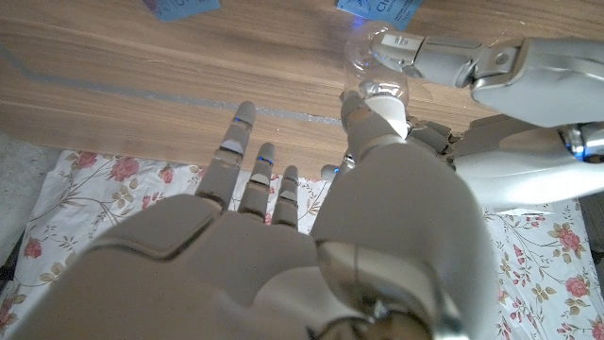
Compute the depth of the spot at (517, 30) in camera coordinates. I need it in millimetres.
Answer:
220
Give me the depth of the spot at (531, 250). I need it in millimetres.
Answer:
686
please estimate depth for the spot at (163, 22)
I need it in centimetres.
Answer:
22.7
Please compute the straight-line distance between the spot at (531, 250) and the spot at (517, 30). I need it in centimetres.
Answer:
78.7
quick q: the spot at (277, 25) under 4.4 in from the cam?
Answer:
no
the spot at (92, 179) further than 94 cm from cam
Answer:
no
